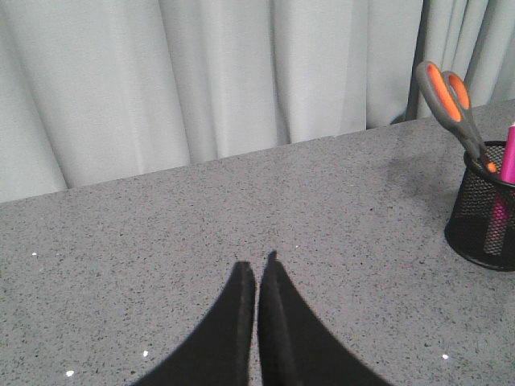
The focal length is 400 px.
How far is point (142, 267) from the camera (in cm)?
39.5
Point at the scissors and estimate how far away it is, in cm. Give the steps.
Pixel: (444, 90)
Endpoints: (429, 61), (482, 166)
Span in the image = sqrt((482 - 429)**2 + (166 - 61)**2) = 118 px
Actual span ~ 11.1 cm
Depth = focal length * actual span / span in the image = 400 * 11.1 / 118 = 37.6 cm
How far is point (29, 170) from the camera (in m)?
0.474
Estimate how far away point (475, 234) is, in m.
0.399
